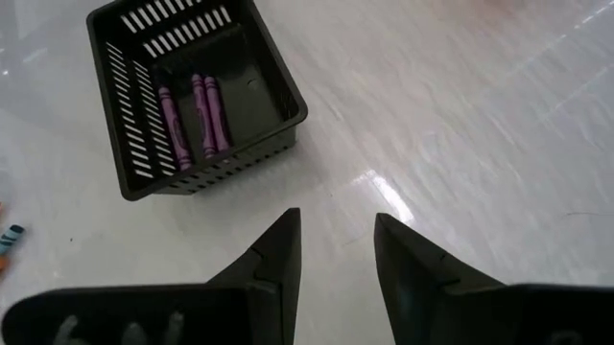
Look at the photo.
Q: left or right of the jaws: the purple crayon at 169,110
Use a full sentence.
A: To bring the tool in line with the purple crayon at 169,110, nudge it left.
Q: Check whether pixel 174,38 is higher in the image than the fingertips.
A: Yep.
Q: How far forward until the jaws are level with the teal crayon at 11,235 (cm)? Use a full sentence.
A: The axial distance from the jaws to the teal crayon at 11,235 is 10.2 cm.
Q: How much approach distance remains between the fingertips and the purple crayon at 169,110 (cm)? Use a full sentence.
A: For the fingertips to be even with the purple crayon at 169,110, the arm must advance 14.3 cm.
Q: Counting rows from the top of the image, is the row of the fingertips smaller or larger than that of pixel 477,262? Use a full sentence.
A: The row number is smaller for the fingertips.
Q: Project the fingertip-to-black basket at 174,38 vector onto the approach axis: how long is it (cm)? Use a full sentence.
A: The axial distance from the jaws to the black basket at 174,38 is 17.8 cm.
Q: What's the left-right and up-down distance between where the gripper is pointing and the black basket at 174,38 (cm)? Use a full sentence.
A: To aim the arm at the black basket at 174,38, jog it 12.1 cm left and 7.0 cm up.
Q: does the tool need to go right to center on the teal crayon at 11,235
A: nope
